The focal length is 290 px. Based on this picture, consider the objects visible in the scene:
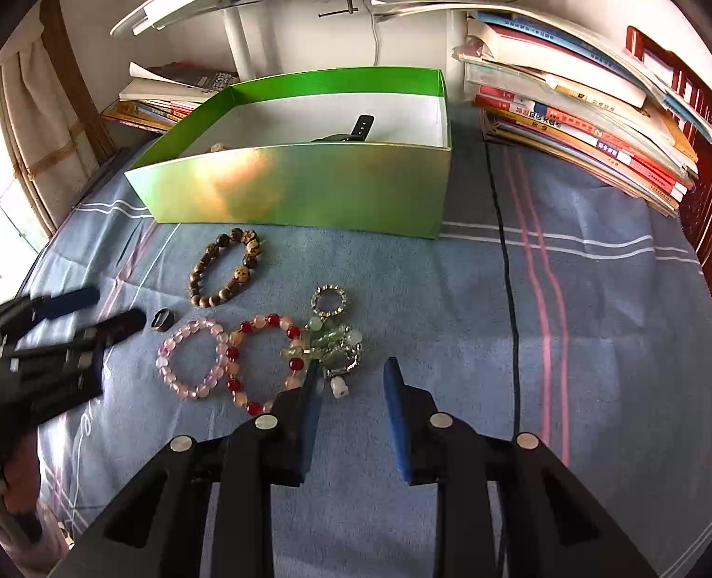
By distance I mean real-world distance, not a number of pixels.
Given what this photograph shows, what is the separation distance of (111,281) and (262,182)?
193 millimetres

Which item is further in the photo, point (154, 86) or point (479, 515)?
point (154, 86)

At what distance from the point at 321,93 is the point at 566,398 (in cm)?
37.7

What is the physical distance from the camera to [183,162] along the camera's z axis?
0.171m

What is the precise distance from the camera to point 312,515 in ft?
0.355

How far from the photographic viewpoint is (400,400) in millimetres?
88

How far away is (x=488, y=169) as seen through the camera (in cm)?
23.6

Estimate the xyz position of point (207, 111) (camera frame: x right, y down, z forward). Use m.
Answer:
(-0.180, -0.216, 0.268)

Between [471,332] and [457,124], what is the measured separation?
0.874 ft

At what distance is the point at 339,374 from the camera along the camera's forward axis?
15.0 centimetres

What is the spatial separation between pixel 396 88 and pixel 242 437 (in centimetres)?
34.4

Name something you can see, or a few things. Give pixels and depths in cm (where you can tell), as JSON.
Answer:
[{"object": "small dark ring", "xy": [162, 320]}, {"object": "green charm keychain", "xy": [335, 341], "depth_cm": 15.5}, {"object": "open green box", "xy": [312, 186], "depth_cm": 17.7}, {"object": "black watch", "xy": [362, 127], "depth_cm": 26.6}, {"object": "pink bead bracelet", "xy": [192, 357]}, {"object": "red-and-peach bead bracelet", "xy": [260, 364]}]

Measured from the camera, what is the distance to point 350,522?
0.105m

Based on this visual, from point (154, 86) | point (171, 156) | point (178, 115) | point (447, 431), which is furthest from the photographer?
point (178, 115)

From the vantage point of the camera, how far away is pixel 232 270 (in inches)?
7.82

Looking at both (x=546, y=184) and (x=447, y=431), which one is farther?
(x=546, y=184)

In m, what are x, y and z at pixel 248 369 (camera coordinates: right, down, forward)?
(-0.063, 0.047, 0.156)

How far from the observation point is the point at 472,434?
68 millimetres
